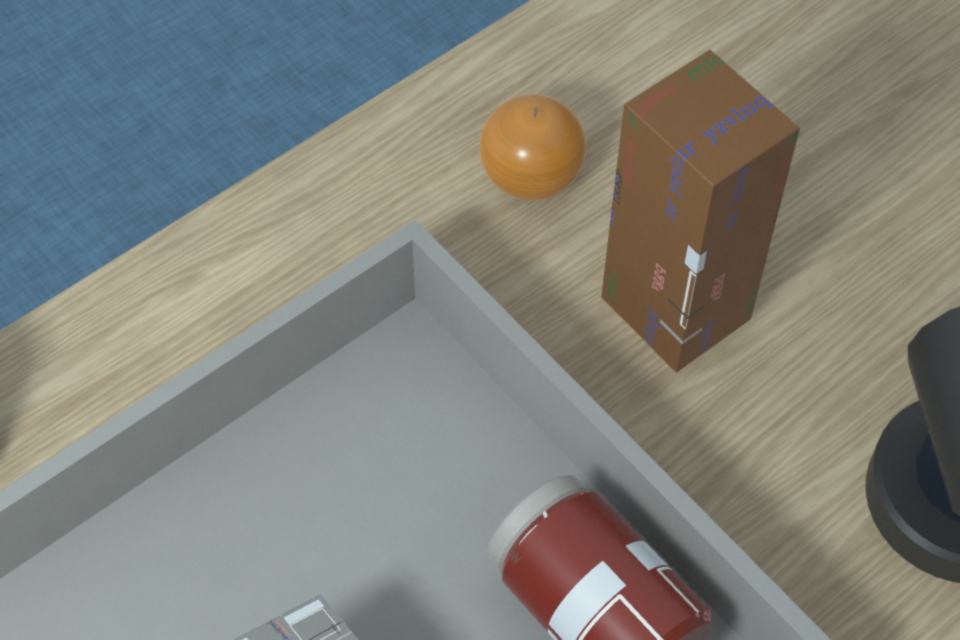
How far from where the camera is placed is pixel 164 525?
1.122 meters

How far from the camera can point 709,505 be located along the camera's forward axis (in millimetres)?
1136

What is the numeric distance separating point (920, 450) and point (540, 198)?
324mm

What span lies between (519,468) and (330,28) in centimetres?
138.7

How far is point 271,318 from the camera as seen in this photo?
1123 mm

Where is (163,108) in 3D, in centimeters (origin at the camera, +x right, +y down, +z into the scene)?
(-42.9, -28.6, 233.7)

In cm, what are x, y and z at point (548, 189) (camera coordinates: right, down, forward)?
(4.9, -9.3, 123.2)

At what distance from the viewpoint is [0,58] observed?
7.818ft

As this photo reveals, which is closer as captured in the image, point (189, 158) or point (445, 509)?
point (445, 509)

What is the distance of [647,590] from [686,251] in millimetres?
215

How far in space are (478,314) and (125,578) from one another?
284mm

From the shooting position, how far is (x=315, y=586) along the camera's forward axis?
1100 millimetres

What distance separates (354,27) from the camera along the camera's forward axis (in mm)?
2417

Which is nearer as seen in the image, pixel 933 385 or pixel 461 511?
pixel 933 385

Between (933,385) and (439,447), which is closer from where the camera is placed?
(933,385)

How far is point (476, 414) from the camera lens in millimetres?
1168

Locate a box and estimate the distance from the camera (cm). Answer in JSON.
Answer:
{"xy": [694, 207], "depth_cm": 104.1}

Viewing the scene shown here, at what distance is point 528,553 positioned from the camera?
103.6cm
